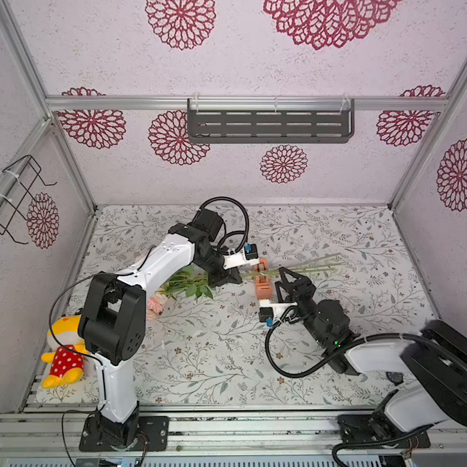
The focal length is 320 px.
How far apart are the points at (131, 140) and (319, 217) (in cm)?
72.2
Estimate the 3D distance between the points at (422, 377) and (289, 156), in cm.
80.2
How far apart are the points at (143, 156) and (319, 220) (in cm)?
67.9
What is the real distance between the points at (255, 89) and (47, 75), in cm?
59.0
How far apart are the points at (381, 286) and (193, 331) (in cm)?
60.8
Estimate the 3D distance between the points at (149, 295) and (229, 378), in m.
0.41
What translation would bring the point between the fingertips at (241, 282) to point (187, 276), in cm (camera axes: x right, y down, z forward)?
-14.6, -1.6, -1.1
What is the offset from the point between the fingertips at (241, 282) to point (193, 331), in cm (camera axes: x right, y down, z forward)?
-13.8, 14.7, 3.8
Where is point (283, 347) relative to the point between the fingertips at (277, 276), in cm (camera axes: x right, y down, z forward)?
2.1, 20.2, 3.5
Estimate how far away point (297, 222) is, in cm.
119.3
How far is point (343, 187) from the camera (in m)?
1.23
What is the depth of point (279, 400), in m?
0.81
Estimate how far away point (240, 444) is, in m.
0.74
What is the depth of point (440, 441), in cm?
75.3
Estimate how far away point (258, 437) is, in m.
0.76
